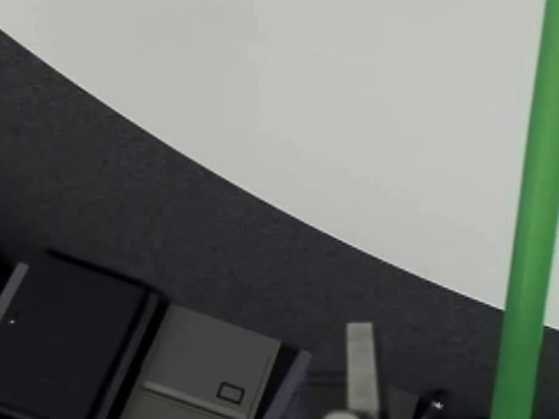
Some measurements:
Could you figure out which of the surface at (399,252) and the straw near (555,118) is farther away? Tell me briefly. The surface at (399,252).
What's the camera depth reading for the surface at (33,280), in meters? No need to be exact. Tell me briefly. It's roughly 3.2 m from the lens.
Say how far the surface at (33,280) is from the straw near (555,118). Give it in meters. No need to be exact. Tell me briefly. About 3.2 m.
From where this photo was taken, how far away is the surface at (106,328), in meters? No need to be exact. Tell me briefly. Close to 3.1 m.
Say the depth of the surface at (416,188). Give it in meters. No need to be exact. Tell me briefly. 0.5 m.
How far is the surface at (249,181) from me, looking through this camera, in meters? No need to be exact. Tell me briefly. About 0.6 m from the camera.
